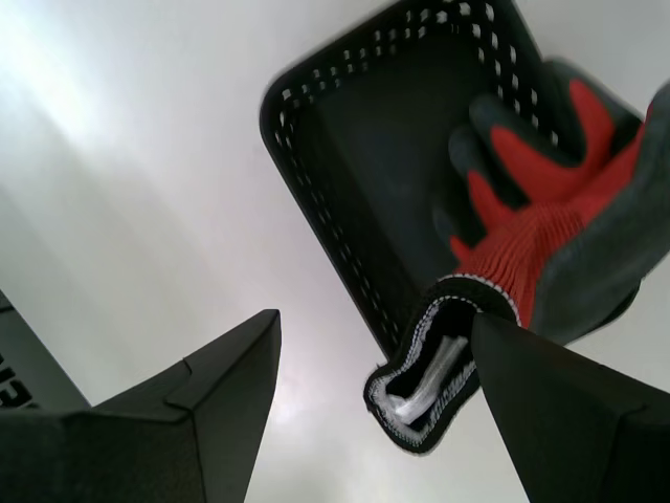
What's the length of the vector from the point at (101, 218) to the point at (79, 212), in mm? No need to be exact.
=> 17 millimetres.
depth from camera for the point at (427, 166)
In mm, please. No need to be exact.
=> 255 millimetres.
I'd like the distance from the camera to the point at (595, 27). In mm, please. No need to be exact.
=> 232 millimetres.
How far do you reckon the point at (94, 46) is from the point at (448, 208), in mm? No need to be exact.
=> 257 millimetres.
Distance of the point at (101, 218) from the lens, in mm? No need to be exact.
=> 287 millimetres.
Let me know the depth of the point at (79, 212). In mm, please. No need to be exact.
=> 288 millimetres.
